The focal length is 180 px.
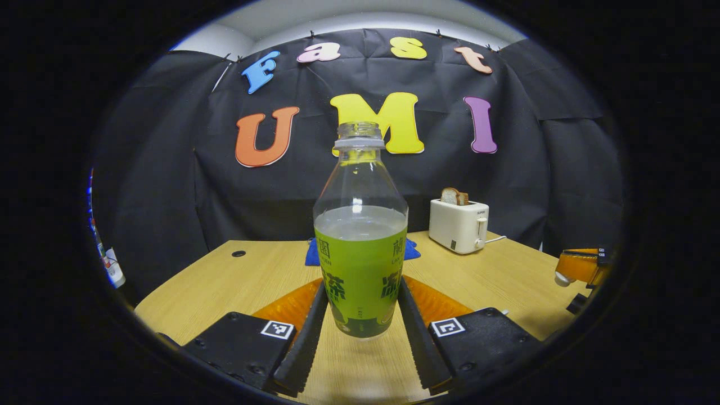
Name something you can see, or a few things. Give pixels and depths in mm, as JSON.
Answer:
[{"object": "light wooden table", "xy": [225, 281], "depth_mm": 302}, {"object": "green label", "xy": [360, 246], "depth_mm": 92}, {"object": "blue folded cloth", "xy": [311, 253], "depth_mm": 513}, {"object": "white toaster", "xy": [459, 225], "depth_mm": 445}]

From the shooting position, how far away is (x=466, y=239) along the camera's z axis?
433mm

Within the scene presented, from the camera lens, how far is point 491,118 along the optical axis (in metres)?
0.620

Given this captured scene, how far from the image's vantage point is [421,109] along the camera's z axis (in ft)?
1.909

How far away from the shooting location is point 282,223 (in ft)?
2.049

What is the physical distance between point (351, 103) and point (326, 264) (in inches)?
26.11

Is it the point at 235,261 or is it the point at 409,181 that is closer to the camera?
the point at 235,261

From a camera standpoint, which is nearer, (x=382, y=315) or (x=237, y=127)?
(x=382, y=315)

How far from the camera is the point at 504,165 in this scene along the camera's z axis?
636mm

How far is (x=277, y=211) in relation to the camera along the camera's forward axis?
614 mm

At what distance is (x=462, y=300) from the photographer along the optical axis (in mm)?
250

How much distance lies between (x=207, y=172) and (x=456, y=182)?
3.469 ft

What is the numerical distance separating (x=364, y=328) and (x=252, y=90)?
3.305ft

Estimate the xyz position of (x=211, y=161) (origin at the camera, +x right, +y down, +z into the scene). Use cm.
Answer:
(-64.0, -22.5, 55.4)

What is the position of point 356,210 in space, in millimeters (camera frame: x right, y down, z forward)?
(-2, 2, 95)

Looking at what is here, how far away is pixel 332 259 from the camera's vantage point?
0.328 feet

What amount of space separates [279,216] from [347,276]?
59.4 centimetres
